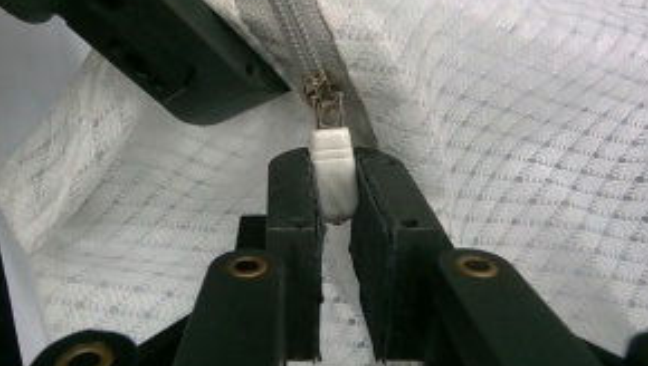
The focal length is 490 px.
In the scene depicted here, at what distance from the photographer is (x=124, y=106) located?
124mm

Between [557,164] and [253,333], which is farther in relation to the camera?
[557,164]

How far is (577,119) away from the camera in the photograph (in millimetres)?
146

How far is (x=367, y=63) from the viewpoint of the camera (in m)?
0.091

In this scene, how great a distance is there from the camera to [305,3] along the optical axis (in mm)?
97

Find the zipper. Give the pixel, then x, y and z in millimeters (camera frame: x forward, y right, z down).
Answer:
(298,21), at (99, -5, -34)

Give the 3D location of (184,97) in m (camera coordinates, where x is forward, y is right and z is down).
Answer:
(0.104, -0.031, -0.019)

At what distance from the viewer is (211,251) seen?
5.28 inches

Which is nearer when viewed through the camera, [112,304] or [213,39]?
[213,39]

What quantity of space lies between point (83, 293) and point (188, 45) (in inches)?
2.81

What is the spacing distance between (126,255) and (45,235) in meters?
0.022

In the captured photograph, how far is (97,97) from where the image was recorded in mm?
124

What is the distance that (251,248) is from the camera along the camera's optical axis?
0.072 m

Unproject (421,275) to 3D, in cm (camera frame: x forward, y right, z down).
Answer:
(7.4, 1.4, 1.4)

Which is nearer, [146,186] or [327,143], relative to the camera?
[327,143]

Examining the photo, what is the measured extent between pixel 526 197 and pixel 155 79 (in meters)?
0.112

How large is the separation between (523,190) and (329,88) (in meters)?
0.086

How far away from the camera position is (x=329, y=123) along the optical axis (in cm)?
9.2
